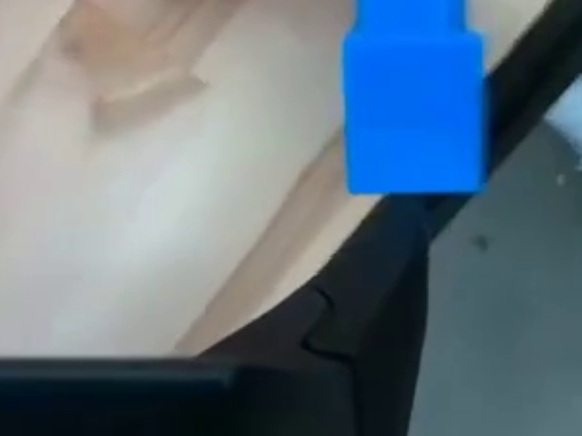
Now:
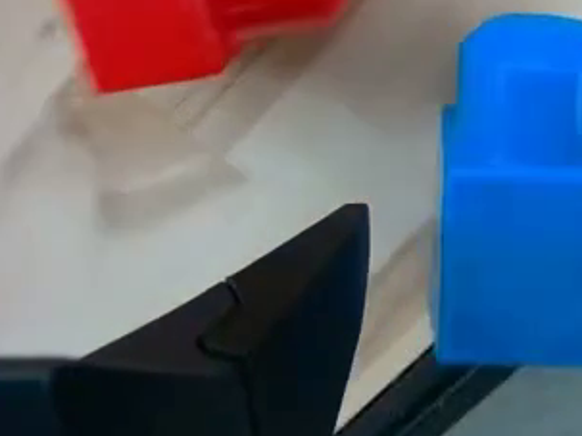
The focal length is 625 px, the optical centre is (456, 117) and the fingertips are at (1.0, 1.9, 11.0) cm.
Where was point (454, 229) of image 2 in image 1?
[355, 90]
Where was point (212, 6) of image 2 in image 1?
out of view
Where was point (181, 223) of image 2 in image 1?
[157, 127]
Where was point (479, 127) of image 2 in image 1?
[372, 12]
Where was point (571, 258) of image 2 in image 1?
[435, 102]
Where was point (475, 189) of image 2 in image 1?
[368, 56]
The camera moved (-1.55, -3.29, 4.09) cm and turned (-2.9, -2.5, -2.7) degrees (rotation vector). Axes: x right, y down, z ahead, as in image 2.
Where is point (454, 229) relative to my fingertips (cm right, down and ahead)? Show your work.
In image 1: (355, 90)
Lens distortion: small
With the camera's turn undone = (355, 90) rotated by (2.9, 2.5, 2.7) degrees = (385, 54)
Disparity in y = 54 − 229 = -175 px
Pixels from centre = 54 − 117 = -63 px
Depth = (focal length × move down − pixels from centre × move ahead) ÷ disparity = (625 × (-3.29) − (-63) × 4.09) ÷ (-175) = (-2056.25 − (-257.67)) ÷ (-175) = -1798.58 ÷ (-175) = 10.3 cm
Right of the camera = (x − centre x) × depth ÷ focal length = (454 − 456) × 10.3 ÷ 625 = 0.0 cm
Down from the camera = (y − centre y) × depth ÷ focal length = (229 − 117) × 10.3 ÷ 625 = 1.8 cm
Offset = (right, down, depth) − fingertips = (0.0, 1.8, 10.3) − (1.0, 1.9, 11.0) = (-1.0, -0.1, -0.7) cm
Would the fingertips close on that exact spot? yes
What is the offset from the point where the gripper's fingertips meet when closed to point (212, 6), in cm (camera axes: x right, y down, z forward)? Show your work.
In image 1: out of view, so can't triangulate
Estimated depth ≈ 9.0 cm
Right of the camera = (x − centre x) × depth ÷ focal length = (212 − 456) × 9.0 ÷ 625 = -3.5 cm
Down from the camera = (y − centre y) × depth ÷ focal length = (6 − 117) × 9.0 ÷ 625 = -1.6 cm
Offset = (right, down, depth) − fingertips = (-3.5, -1.6, 9.0) − (1.0, 1.9, 11.0) = (-4.5, -3.5, -2.0) cm
Would the fingertips close on that exact spot? no
